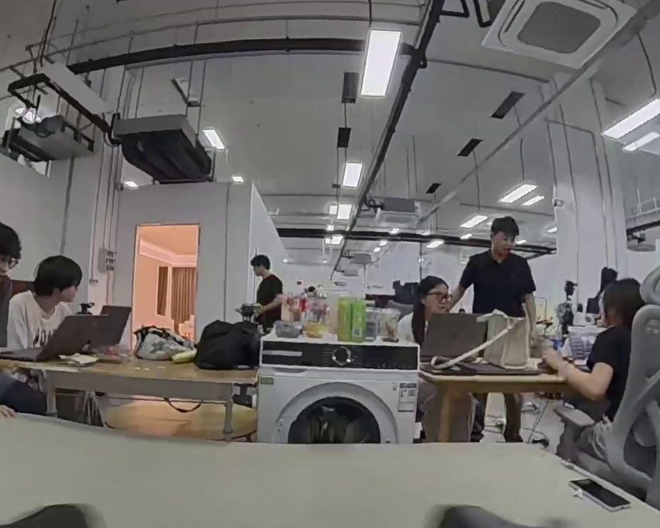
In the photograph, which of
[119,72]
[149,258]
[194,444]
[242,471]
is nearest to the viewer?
[242,471]

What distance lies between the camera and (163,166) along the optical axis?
573.1cm

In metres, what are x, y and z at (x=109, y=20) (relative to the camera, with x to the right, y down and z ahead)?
(-3.049, -3.793, 4.820)

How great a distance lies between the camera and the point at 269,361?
4.621 ft

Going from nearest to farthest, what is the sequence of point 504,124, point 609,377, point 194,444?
point 194,444 → point 609,377 → point 504,124

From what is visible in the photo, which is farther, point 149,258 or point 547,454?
point 149,258

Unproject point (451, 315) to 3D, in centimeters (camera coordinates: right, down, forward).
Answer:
(55.5, 22.1, 179.9)

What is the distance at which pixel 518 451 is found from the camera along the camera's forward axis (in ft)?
3.492

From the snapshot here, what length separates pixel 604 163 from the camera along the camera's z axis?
586.8cm

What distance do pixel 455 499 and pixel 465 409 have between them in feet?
2.646

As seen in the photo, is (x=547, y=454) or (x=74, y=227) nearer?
(x=547, y=454)

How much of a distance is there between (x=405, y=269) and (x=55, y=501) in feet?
26.957

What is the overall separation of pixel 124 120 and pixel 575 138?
7.044 m

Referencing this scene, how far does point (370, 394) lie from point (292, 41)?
3.729 meters

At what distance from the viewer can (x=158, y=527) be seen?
1.705 ft

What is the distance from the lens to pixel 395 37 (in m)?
3.370

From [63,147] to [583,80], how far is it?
747.6cm

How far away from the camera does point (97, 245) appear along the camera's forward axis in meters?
5.666

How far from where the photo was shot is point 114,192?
20.173 ft

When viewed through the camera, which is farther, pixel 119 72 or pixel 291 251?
pixel 291 251

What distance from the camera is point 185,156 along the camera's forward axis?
5.571 meters

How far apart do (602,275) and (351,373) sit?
370.9cm

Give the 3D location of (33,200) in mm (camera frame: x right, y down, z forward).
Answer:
(-4354, -1122, 4986)
